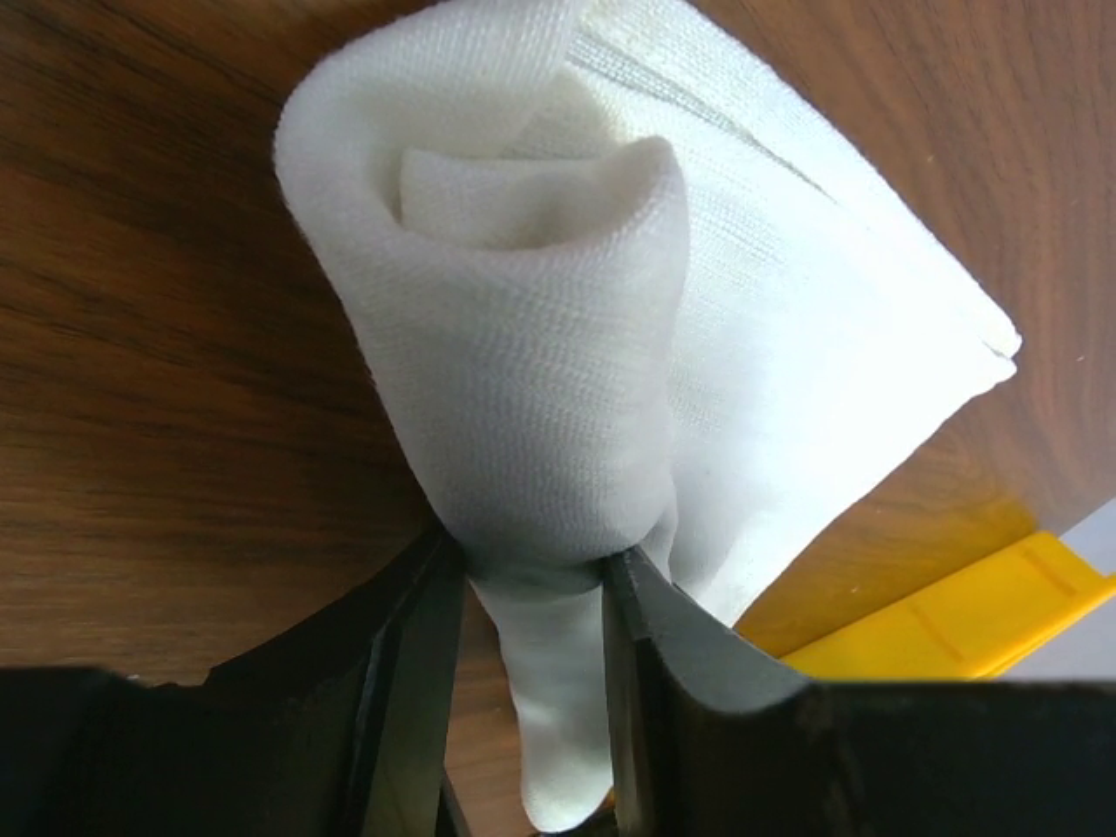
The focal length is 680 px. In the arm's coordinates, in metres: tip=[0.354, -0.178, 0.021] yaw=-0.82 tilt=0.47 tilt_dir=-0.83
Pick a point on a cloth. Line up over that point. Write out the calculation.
Cloth: pixel (653, 318)
Where the gripper would land: (531, 536)
Gap right in the picture ≈ 0.016 m
Gap up in the picture ≈ 0.064 m
Picture right, in the arm's axes = (cos(yaw), sin(yaw)) = (cos(-0.82), sin(-0.82)) = (0.682, -0.731)
Picture up, in the arm's axes = (-sin(yaw), cos(yaw)) = (0.731, 0.682)
Move = gap right · picture right + gap up · picture up = 0.016 · (0.682, -0.731) + 0.064 · (0.731, 0.682) = (0.058, 0.032) m
New position = tip + move = (0.354, -0.178) + (0.058, 0.032) = (0.412, -0.146) m
Length of the move = √(0.058² + 0.032²) = 0.066 m
Lined up already (within 0.02 m)? 0.066 ≥ 0.02, so no
